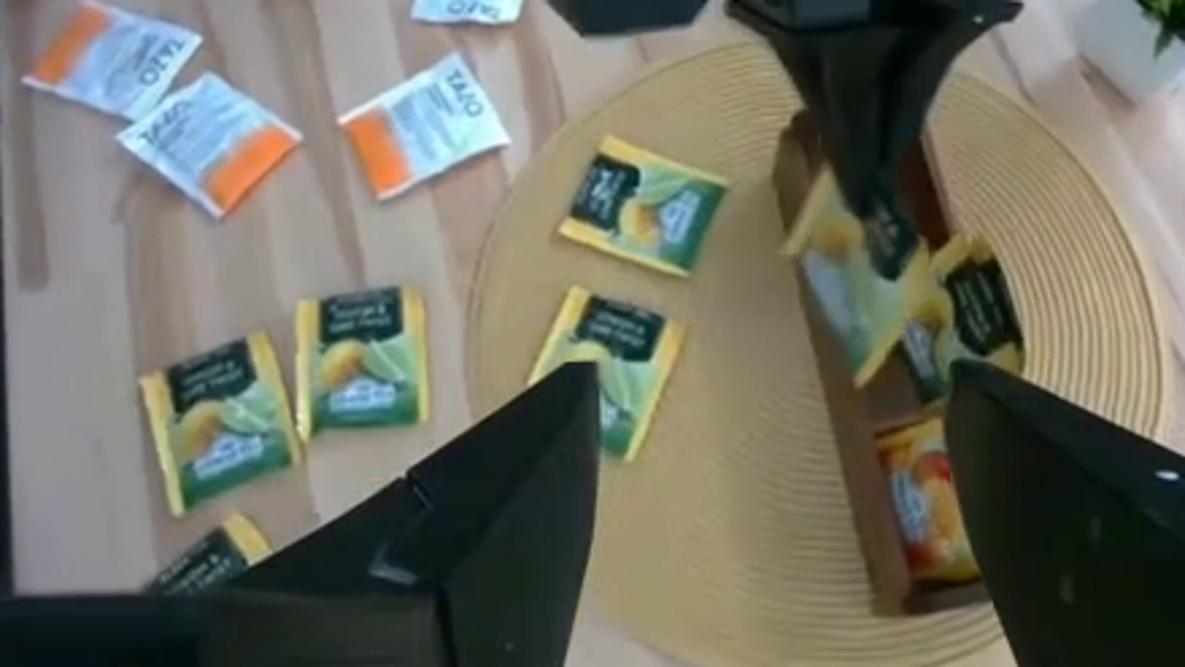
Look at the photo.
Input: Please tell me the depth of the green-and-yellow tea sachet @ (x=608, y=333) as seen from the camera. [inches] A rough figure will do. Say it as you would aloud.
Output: eighteen inches
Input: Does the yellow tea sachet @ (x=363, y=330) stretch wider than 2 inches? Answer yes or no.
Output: yes
